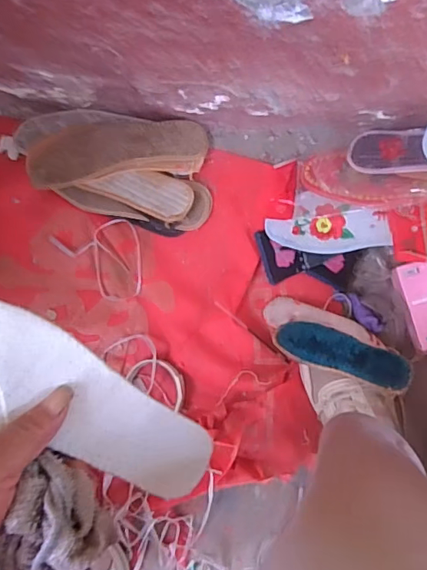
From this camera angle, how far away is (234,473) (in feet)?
2.178

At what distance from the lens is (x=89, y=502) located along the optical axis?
276 mm

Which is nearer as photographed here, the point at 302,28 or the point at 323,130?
the point at 302,28

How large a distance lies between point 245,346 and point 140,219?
22.7cm

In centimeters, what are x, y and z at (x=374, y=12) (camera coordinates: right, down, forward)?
(13.6, -22.9, 42.0)

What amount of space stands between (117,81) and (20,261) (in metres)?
0.301

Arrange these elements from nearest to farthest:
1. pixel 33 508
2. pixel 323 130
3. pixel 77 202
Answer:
pixel 33 508
pixel 323 130
pixel 77 202

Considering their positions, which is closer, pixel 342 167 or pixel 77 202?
pixel 342 167

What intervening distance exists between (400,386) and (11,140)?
626mm

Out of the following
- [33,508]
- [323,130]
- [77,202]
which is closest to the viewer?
[33,508]

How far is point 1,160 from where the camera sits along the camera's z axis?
29.90 inches

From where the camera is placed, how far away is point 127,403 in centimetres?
30.9

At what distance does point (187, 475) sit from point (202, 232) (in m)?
0.406

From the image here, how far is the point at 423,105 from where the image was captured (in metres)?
0.572

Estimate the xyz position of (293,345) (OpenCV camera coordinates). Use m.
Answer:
(0.097, 0.073, 0.599)

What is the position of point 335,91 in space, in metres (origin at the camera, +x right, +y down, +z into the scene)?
(0.138, -0.218, 0.561)

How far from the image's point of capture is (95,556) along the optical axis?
0.879 feet

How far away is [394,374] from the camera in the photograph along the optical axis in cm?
57.6

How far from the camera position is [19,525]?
25.8cm

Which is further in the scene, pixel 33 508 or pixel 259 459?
pixel 259 459

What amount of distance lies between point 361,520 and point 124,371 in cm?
48.9

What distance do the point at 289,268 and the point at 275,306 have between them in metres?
0.055

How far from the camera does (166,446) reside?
0.328 meters
